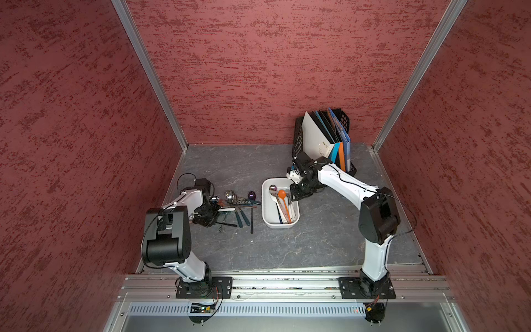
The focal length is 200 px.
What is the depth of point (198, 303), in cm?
73.9
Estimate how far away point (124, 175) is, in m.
0.762
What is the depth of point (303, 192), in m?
0.799
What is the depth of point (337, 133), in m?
0.876
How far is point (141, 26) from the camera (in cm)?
77.7
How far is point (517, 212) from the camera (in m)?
0.551
